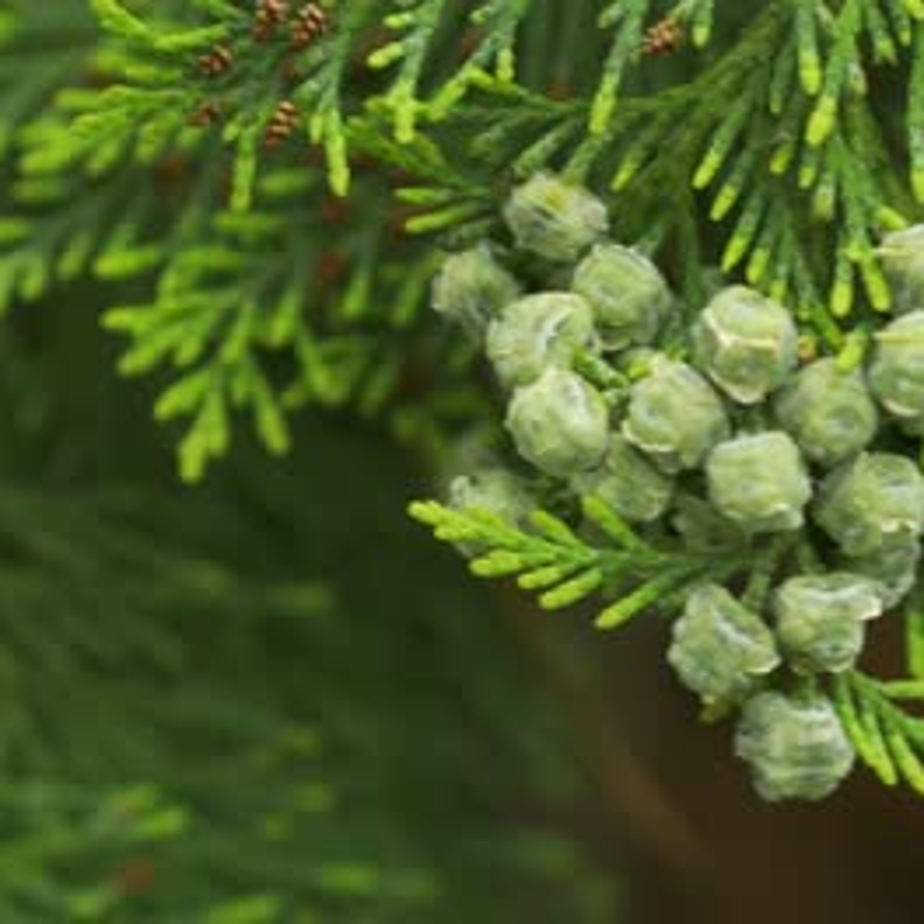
From where the picture was taken, the green cone cluster is about thirty-one centimetres away.
Measured end to end, the conifer sprig near x=579, y=558 is approximately three centimetres.
To fit around the conifer sprig near x=579, y=558, the fingers should spread one centimetre.
The conifer sprig near x=579, y=558 appears at a camera distance of thirty-two centimetres.
